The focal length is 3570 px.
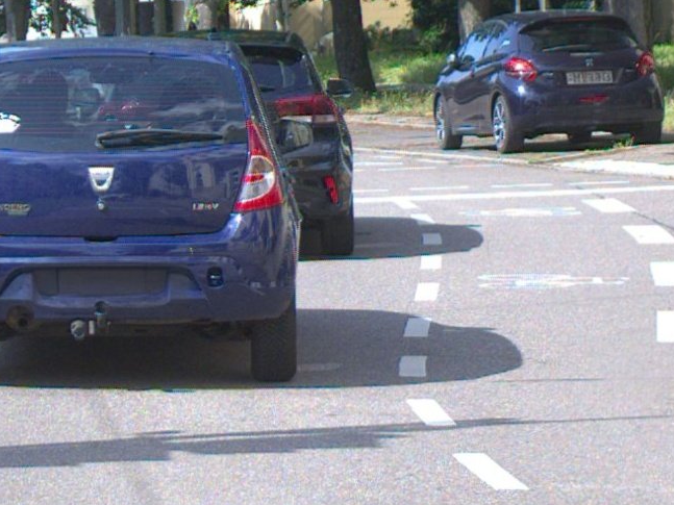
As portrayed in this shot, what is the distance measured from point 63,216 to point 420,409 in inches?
70.9

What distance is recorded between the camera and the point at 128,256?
49.3ft

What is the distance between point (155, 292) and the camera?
15.2 metres

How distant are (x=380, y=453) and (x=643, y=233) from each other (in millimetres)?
10954

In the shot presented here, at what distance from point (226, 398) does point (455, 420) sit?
122cm

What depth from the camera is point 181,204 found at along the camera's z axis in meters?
15.1

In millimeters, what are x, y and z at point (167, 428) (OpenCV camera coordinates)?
(-657, 677, 13828)

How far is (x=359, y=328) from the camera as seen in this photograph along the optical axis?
1790cm

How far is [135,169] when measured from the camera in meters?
15.1

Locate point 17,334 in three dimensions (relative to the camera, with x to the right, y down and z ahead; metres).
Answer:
(-1.40, 0.36, 15.66)

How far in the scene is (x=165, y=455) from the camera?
12.8m

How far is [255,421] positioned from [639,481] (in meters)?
2.22

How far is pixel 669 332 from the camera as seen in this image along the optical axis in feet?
58.6

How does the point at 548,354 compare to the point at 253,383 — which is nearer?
the point at 253,383

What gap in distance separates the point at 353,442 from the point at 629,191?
50.7 ft

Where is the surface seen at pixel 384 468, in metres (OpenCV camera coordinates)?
(0.17, 0.75, 12.56)

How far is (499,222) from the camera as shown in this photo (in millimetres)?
25159

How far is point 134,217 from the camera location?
1512 cm

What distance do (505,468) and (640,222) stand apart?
40.8ft
